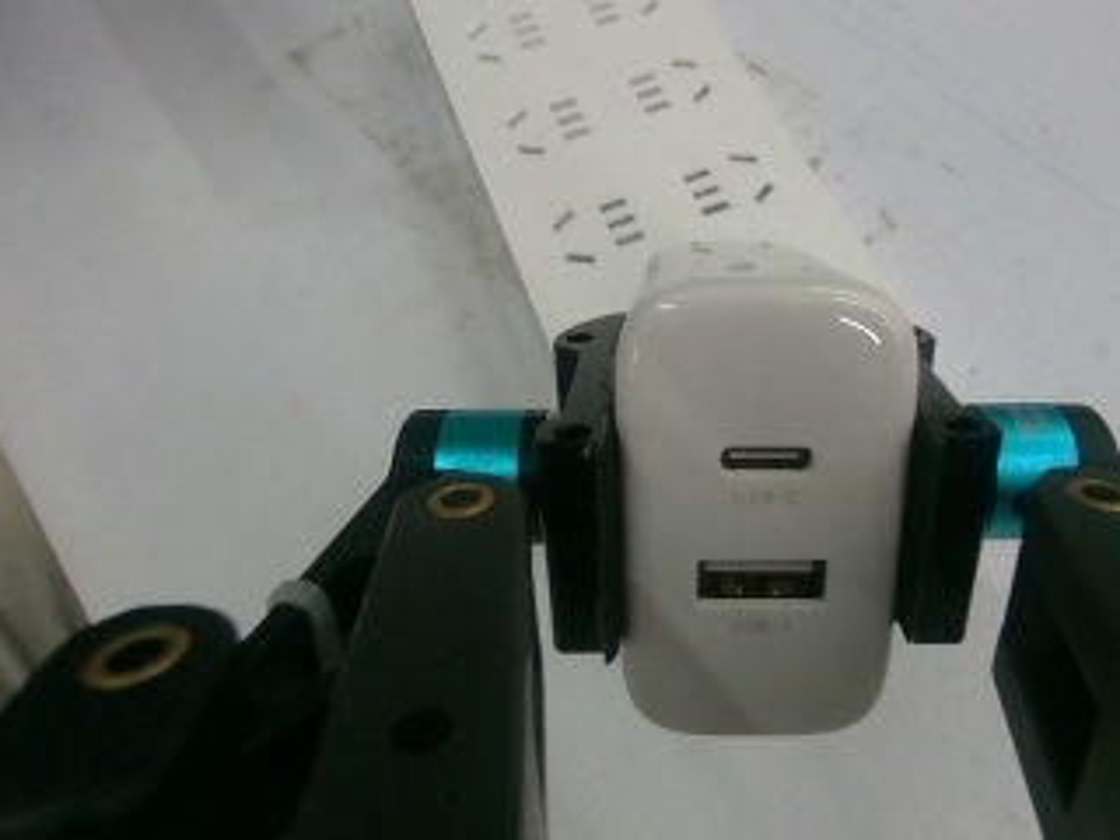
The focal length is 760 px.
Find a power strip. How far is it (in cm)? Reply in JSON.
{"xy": [635, 155], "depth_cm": 21.6}
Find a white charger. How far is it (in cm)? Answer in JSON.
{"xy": [764, 369], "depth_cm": 8.7}
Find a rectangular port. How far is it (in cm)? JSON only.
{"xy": [729, 579], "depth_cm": 9.4}
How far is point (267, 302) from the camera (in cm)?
23.4
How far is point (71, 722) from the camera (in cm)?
5.1
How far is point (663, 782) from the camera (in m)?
0.174
